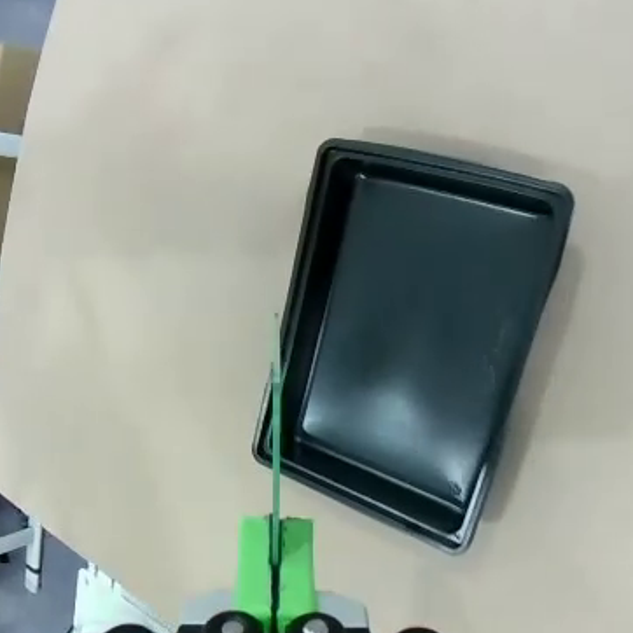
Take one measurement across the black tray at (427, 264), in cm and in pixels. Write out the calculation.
True size ~ 18.8 cm
Edge pixels: (363, 510), (450, 160)
Apparent size = sqrt((450 - 363)**2 + (510 - 160)**2) = 361 px
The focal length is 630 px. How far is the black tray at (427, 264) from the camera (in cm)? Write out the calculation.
Depth = focal length * true size / apparent size = 630 * 18.8 / 361 = 32.8 cm
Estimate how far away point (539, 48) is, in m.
0.278
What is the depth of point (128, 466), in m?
0.471
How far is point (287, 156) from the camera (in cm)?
36.9
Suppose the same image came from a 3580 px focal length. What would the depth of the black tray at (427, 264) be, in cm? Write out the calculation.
Depth = focal length * true size / apparent size = 3580 * 18.8 / 361 = 186.4 cm
